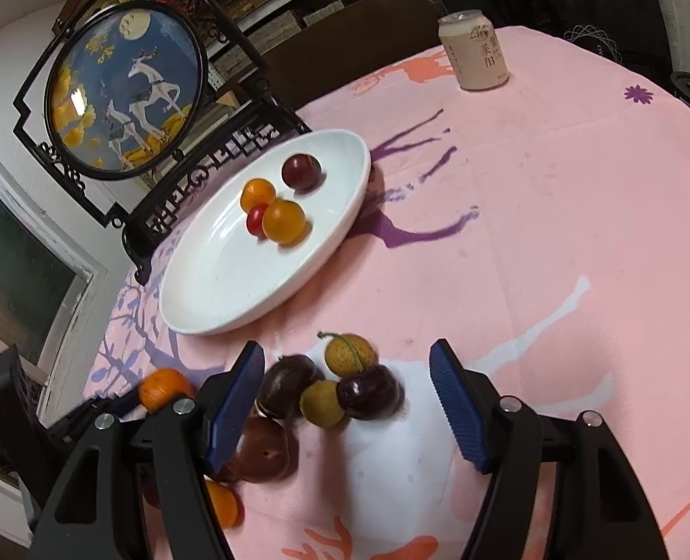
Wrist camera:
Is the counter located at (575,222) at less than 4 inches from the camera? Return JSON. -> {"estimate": false}
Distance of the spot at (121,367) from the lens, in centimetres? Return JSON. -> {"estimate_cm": 33.4}
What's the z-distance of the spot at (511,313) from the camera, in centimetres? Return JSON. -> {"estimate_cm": 13.4}
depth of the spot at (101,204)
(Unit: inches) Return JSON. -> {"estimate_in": 41.4}
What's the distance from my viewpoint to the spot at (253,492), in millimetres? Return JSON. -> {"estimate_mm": 146}
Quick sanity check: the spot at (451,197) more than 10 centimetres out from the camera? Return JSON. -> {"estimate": true}
